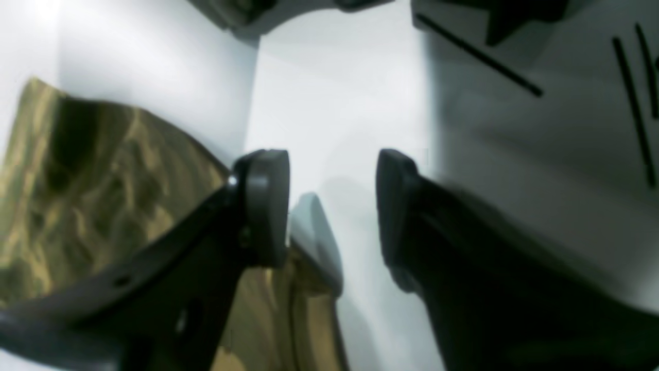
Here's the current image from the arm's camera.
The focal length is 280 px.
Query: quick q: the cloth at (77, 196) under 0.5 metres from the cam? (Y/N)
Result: Y.
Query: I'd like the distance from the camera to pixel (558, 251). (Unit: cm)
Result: Approximately 9.1 centimetres.
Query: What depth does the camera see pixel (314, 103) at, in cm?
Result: Approximately 13.8 centimetres.
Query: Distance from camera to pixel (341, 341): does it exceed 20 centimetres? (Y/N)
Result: N.
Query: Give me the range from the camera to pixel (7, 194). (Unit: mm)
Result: Approximately 250 millimetres.
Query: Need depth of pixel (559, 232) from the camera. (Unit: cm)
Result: Approximately 9.1 centimetres.
